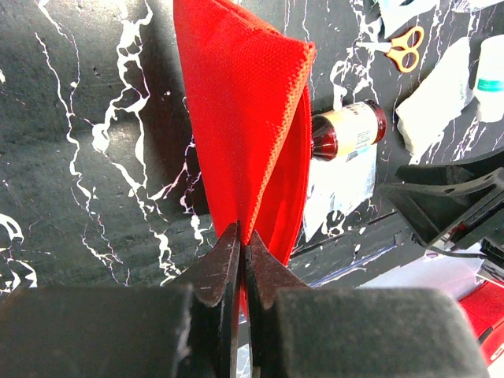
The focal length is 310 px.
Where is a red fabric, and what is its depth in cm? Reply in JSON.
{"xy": [246, 72], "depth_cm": 11.0}
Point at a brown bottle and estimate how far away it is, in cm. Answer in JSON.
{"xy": [349, 129], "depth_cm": 27.1}
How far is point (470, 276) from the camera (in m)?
0.742
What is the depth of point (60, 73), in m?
0.190
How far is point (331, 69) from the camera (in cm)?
28.5
